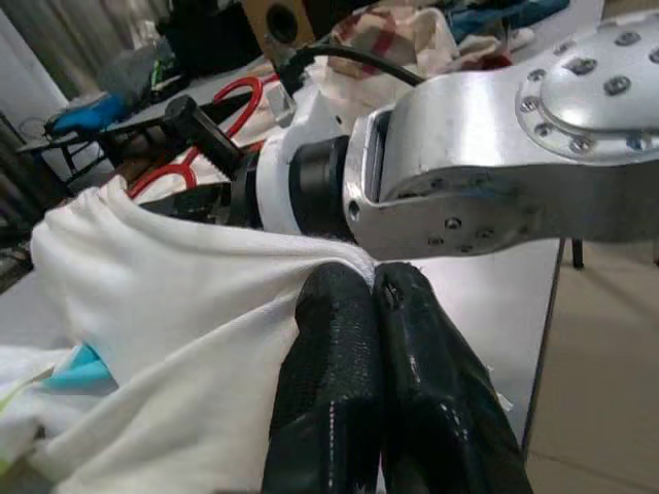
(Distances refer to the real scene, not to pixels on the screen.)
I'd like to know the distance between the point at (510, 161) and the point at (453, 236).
As the crow flies, the point at (510, 161) to the point at (453, 236) is 3.6 cm.

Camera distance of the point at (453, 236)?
The camera sees the point at (453, 236) at a depth of 14.6 cm.

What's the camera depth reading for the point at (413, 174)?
The point at (413, 174) has a depth from the camera of 12.8 cm.

